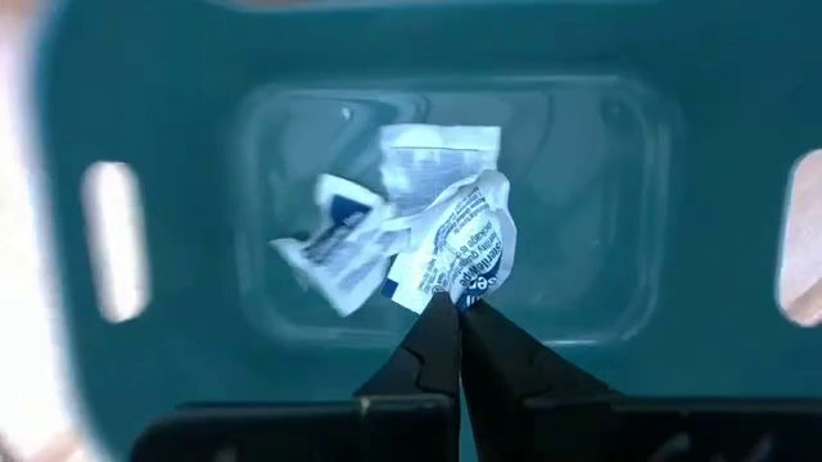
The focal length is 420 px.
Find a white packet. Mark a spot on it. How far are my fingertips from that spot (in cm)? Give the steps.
Where the fingertips would meet: at (453, 307), depth ≈ 11.0 cm
White packet: at (341, 261), depth ≈ 17.1 cm
Ahead = object depth - fingertip depth = 17.1 - 11.0 = 6.1 cm
Right of the fingertips ≈ -4.0 cm
Down from the fingertips ≈ -0.8 cm
Straight-line distance = √(ahead² + right² + down²) = √(6.1² + (-4.0)² + (-0.8)²) = 7.3 cm
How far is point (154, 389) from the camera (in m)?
0.14
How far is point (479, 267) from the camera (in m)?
0.11
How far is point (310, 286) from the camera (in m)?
0.18
